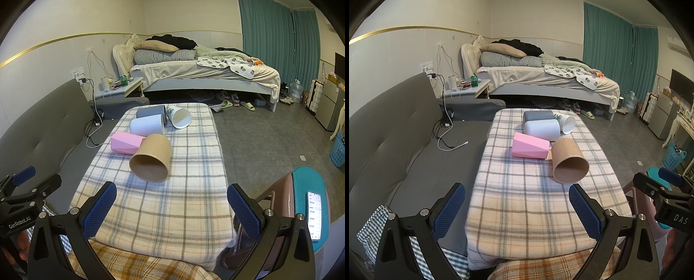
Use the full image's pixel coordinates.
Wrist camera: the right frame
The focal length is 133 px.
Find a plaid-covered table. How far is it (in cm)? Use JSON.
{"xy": [532, 211], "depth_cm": 25.2}
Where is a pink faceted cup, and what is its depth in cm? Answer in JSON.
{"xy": [529, 146], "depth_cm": 33.9}
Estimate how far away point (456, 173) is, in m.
0.570
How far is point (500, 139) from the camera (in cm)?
44.2
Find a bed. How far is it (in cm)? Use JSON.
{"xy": [543, 80], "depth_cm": 143.1}
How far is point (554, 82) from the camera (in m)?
1.430
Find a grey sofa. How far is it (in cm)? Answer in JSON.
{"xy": [403, 151], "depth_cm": 53.4}
